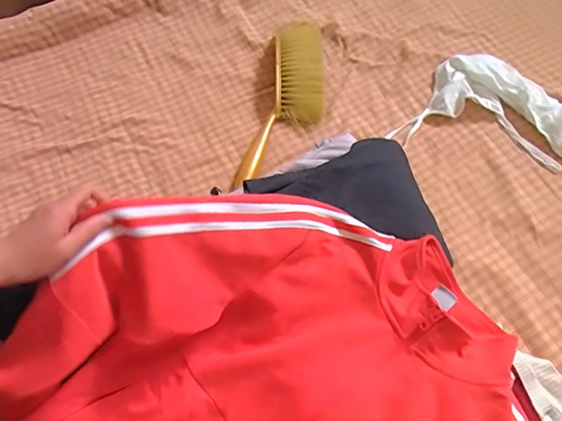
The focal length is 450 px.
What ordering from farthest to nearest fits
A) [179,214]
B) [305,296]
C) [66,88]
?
[66,88] > [305,296] > [179,214]

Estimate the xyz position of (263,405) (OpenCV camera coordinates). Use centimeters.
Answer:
(-2.0, 22.0, 50.6)

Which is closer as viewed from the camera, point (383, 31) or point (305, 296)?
point (305, 296)

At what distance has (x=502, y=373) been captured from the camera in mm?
485

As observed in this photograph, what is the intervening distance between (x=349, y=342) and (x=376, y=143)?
284mm

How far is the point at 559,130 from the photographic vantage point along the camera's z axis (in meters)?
0.695

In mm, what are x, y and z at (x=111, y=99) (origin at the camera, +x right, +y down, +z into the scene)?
(-305, -201, 805)

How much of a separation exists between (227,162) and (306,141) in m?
0.137

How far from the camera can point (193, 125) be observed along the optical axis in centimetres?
77.7

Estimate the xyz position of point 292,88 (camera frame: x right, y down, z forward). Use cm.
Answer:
(1.9, -20.8, 76.0)

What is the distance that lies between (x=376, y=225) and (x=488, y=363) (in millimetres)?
204

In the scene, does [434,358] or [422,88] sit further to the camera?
[422,88]

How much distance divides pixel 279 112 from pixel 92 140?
32.6 cm

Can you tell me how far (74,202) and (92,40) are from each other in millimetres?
571

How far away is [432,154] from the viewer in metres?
0.722

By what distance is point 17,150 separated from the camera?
0.761 meters

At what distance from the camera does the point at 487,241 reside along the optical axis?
2.127 ft

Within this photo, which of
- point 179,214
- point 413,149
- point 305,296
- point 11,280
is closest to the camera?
point 11,280

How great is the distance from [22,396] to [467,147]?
69.7cm

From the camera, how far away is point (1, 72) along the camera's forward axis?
82.0cm

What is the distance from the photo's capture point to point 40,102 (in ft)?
2.637

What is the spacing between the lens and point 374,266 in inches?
21.53

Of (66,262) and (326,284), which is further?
(326,284)
